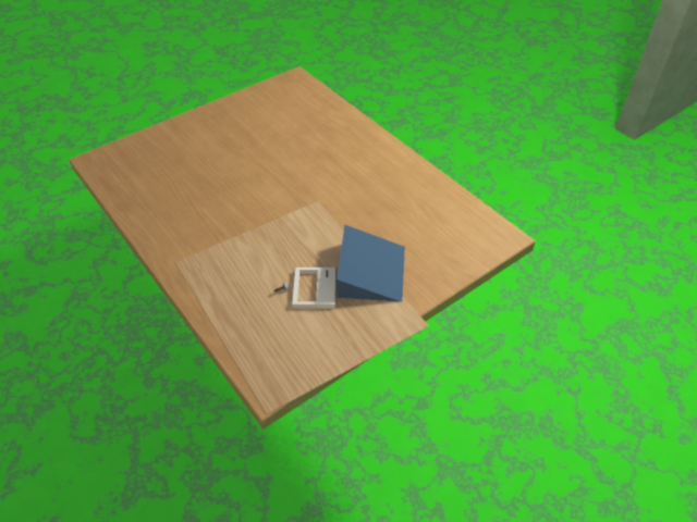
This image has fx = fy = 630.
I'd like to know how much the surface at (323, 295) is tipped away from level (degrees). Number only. 0
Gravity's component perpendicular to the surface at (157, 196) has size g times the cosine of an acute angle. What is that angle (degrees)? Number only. 0
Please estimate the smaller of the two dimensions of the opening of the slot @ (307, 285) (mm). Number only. 33
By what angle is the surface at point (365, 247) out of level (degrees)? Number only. 24
